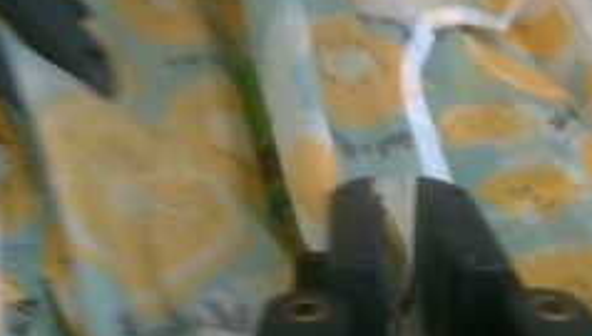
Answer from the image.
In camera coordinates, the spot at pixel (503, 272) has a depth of 2.9 in.
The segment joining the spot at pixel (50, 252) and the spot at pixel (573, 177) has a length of 6.5 in.
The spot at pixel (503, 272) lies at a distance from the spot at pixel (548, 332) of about 0.5 in.
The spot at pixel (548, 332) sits 2.5 in from the camera.
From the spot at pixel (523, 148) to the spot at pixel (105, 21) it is 5.7 in.
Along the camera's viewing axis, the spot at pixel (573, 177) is 6.7 in out.
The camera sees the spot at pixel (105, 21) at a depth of 7.3 in.
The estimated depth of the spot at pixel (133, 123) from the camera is 6.7 in.
